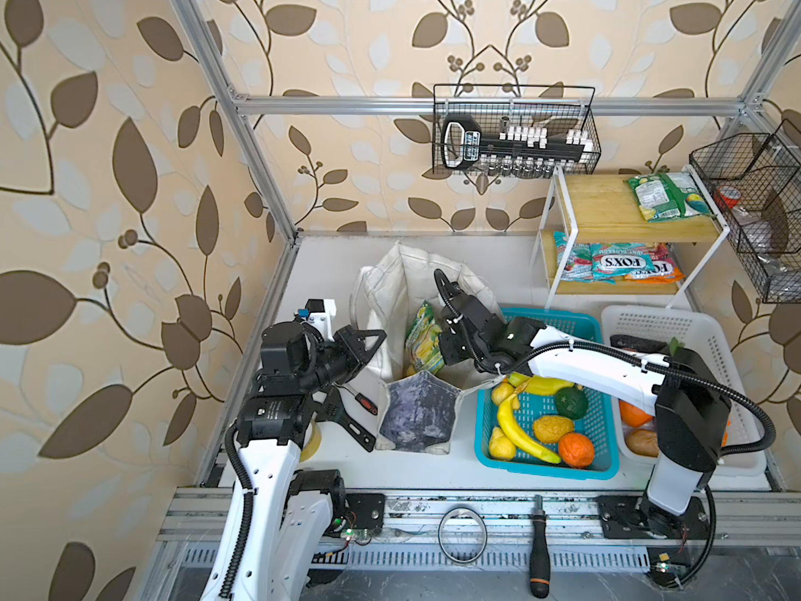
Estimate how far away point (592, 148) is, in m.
0.848
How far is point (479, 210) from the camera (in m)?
1.203
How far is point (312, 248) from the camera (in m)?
1.220
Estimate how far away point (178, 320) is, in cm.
78.5
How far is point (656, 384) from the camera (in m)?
0.472
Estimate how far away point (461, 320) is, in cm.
62.2
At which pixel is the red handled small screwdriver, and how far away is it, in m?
(361, 399), 0.890 m
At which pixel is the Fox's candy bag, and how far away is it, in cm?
(615, 263), 88.2 cm
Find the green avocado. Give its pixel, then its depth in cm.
(571, 402), 83.1 cm
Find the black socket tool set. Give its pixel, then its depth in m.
(519, 151), 0.851 m
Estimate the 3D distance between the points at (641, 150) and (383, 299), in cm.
76.8
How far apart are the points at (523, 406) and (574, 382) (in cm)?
37.1
